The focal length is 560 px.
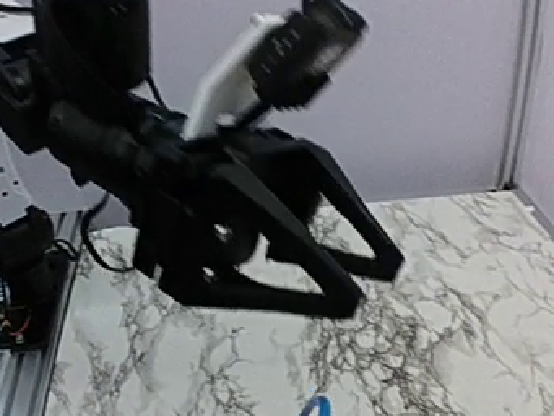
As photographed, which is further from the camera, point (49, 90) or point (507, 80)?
point (507, 80)

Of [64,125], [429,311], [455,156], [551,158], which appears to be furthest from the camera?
[455,156]

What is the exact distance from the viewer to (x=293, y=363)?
59.8 cm

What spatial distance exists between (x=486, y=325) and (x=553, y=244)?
0.230m

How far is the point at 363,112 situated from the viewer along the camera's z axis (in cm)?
87.7

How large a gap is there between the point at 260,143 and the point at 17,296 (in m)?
0.532

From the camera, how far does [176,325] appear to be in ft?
2.147

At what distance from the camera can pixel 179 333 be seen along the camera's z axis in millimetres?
644

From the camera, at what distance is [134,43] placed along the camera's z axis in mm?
264

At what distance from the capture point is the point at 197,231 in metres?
0.239

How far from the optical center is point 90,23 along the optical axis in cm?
24.7

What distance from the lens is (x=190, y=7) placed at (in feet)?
2.464

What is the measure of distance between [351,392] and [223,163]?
1.306 ft

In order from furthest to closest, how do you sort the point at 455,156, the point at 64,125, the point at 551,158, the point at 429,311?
the point at 455,156
the point at 551,158
the point at 429,311
the point at 64,125

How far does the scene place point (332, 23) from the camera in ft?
0.740

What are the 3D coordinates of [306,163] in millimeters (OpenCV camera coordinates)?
(15, -23, 288)

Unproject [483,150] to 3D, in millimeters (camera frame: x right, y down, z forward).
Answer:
(363, -107, 944)

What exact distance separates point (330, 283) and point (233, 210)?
0.165ft

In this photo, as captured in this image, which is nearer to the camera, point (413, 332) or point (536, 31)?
point (413, 332)

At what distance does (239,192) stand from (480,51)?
2.462 feet

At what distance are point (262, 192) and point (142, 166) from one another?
0.074 metres

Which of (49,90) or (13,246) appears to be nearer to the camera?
(49,90)

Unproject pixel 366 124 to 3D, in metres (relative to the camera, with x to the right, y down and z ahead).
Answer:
(0.143, -0.135, 0.887)
